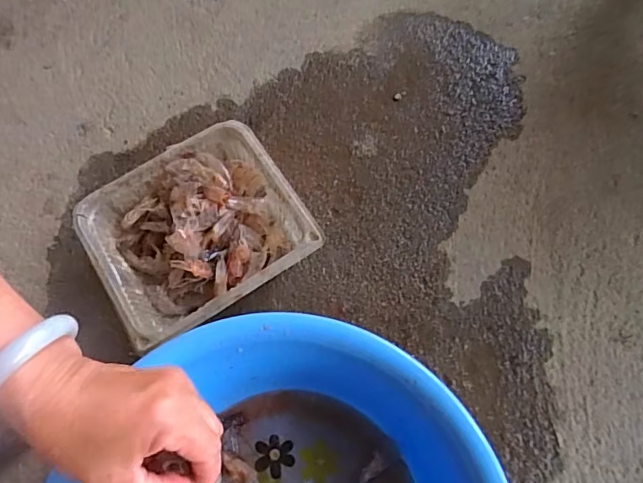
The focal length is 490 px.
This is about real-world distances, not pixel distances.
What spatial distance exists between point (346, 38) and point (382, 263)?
0.298 m

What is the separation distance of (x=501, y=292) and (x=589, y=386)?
0.116 meters

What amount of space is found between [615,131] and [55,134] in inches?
25.56

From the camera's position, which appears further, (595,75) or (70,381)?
(595,75)

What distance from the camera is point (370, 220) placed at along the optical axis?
1.761 feet

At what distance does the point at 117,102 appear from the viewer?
60.1 cm

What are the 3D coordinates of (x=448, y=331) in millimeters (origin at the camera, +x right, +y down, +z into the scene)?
(127, 90, 494)

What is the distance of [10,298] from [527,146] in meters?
0.516

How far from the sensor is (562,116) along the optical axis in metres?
0.571

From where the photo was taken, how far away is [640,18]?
0.611 metres

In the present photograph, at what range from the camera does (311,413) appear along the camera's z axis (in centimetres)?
46.5

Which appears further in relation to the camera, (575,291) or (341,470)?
(575,291)

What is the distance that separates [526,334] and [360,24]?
0.424 metres

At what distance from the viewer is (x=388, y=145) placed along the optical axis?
56.9 centimetres

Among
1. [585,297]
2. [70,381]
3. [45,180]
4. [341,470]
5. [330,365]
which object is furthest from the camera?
[45,180]

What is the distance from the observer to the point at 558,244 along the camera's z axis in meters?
0.518

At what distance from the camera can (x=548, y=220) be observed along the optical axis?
52.8 centimetres

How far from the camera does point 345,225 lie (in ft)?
1.760

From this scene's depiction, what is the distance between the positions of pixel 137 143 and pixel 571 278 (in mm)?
503

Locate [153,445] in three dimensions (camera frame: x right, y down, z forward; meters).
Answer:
(-0.092, 0.112, 0.271)

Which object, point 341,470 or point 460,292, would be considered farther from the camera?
point 460,292

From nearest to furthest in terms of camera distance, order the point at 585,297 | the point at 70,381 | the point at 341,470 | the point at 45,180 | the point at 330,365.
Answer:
the point at 70,381
the point at 330,365
the point at 341,470
the point at 585,297
the point at 45,180

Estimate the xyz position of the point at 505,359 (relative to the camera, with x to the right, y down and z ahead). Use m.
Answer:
(0.180, 0.115, 0.482)
